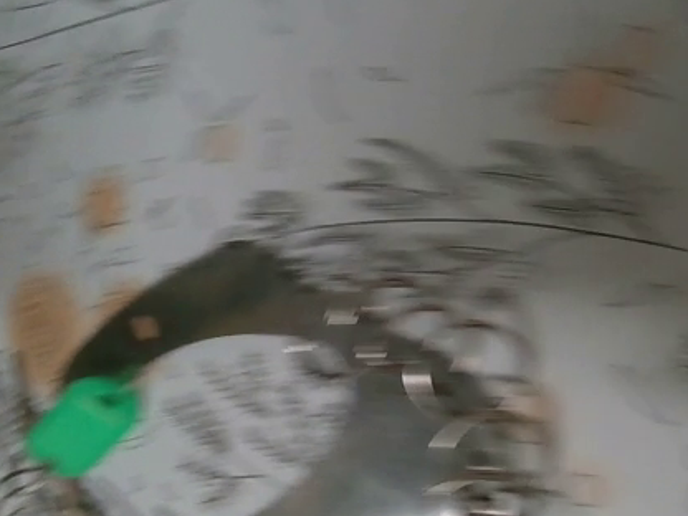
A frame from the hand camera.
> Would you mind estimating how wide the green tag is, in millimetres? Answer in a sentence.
My estimate is 21mm.
